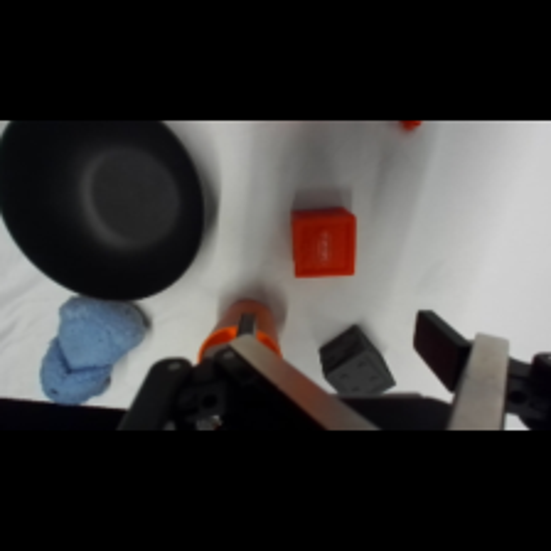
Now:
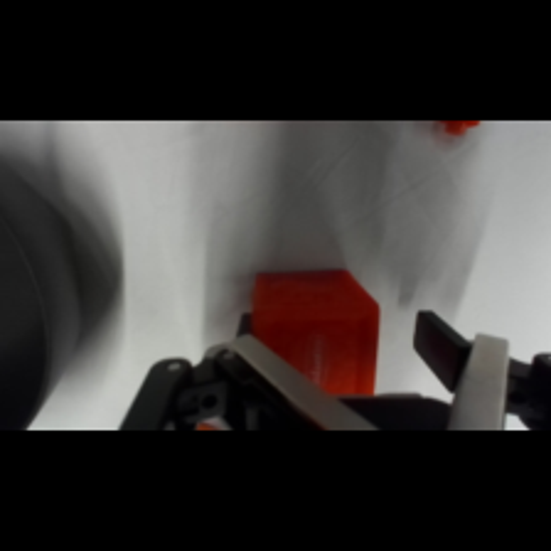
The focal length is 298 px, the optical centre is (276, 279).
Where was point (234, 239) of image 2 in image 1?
[282, 186]
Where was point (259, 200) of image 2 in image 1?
[297, 164]
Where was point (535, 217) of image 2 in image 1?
[454, 180]
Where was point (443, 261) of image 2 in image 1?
[400, 205]
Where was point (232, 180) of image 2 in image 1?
[283, 153]
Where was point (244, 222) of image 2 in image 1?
[288, 177]
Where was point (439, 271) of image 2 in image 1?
[397, 211]
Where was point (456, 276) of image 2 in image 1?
[407, 214]
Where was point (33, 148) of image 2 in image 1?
[179, 132]
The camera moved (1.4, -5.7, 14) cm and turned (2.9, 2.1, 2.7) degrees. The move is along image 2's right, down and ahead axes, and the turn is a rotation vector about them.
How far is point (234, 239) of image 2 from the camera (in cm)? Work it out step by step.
Match in image 1: (282, 186)
Lens distortion: small
With the camera's turn undone = (282, 186) rotated by (-2.9, -2.1, -2.7) degrees = (267, 202)
Parallax in y = 202 - 239 = -37 px
Pixels from centre = 202 - 279 = -77 px
Depth = (focal length · move down - pixels from centre · move ahead) / parallax = (298 · (-5.7) - (-77) · 14) / (-37) = (-1698.6 - (-1078)) / (-37) = -620.6 / (-37) = 16.8 cm
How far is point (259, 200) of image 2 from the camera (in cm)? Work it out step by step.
Match in image 1: (297, 164)
Lens distortion: small
With the camera's turn undone = (297, 164) rotated by (-2.9, -2.1, -2.7) degrees = (281, 181)
Parallax in x = 281 - 259 = 22 px
Pixels from centre = 281 - 276 = 5 px
Depth = (focal length · move right - pixels from centre · move ahead) / parallax = (298 · 1.4 - 5 · 14) / 22 = (417.2 - 70) / 22 = 347.2 / 22 = 15.8 cm
